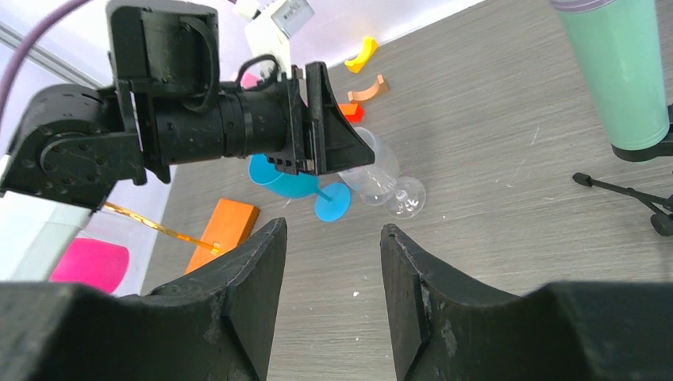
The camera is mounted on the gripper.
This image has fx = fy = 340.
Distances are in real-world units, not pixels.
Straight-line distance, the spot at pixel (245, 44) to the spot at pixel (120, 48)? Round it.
Roughly 24 in

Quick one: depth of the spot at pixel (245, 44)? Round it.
Roughly 30 in

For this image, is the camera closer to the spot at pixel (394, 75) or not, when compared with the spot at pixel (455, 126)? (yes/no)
No

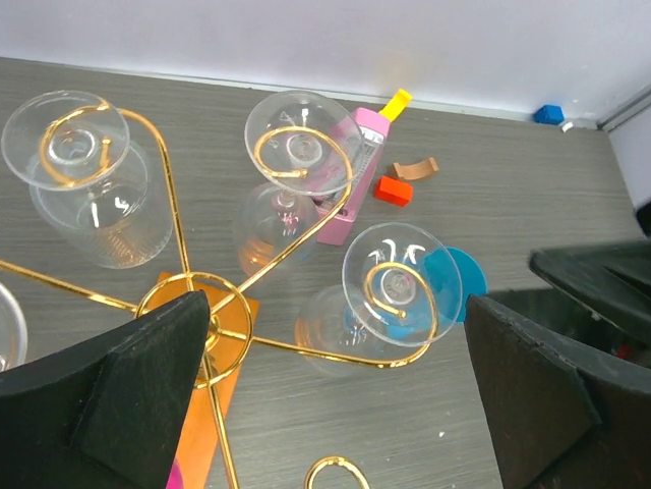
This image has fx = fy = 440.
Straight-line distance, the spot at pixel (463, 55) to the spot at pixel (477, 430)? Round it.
Roughly 22 in

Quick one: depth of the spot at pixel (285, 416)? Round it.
Roughly 20 in

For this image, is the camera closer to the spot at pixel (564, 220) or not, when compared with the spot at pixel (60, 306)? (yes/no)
No

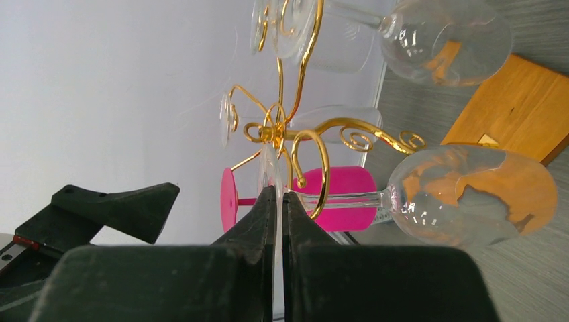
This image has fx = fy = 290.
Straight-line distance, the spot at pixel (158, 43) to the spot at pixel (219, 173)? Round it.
Roughly 11 in

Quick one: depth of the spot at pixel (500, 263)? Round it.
Roughly 15 in

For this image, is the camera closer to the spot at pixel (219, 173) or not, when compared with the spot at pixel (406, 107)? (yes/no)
No

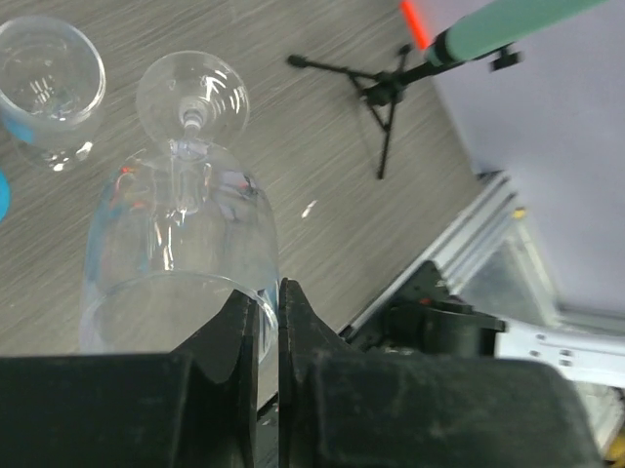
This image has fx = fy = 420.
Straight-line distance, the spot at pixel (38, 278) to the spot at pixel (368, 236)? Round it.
Roughly 15 in

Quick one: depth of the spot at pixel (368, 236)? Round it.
Roughly 22 in

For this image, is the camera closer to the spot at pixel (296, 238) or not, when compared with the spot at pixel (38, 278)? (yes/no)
No

